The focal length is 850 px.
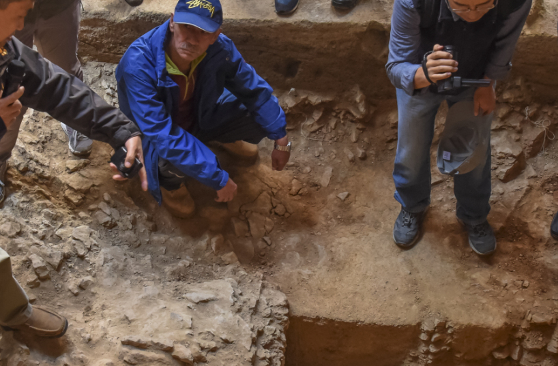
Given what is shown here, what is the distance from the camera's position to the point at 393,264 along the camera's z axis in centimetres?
461

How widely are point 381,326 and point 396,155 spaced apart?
901mm

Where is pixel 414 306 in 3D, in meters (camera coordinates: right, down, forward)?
(0.72, 0.66, 4.44)

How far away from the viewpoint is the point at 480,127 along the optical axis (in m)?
4.06

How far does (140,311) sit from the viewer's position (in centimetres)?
399

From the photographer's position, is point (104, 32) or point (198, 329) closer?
point (198, 329)

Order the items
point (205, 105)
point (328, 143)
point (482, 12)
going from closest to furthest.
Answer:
point (482, 12) → point (205, 105) → point (328, 143)

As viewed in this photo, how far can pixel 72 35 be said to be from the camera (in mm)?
4389

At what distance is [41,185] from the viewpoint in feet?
14.7

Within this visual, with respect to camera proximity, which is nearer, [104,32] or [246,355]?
[246,355]

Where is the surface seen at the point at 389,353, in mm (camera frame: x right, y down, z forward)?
(598, 925, 4516)

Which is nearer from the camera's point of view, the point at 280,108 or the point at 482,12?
the point at 482,12

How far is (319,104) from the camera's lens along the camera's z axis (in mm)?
5153

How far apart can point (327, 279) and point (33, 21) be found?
77.7 inches

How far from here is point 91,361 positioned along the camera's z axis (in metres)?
3.72

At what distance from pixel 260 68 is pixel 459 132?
1528mm

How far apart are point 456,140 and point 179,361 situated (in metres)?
1.70

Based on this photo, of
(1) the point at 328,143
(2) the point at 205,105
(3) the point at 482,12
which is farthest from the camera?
(1) the point at 328,143

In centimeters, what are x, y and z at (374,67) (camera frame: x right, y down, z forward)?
(57, -68, 509)

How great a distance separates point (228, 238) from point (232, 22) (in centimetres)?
128

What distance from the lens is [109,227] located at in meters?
4.44

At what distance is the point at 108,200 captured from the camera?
4535 millimetres

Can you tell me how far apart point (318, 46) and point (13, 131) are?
1814mm
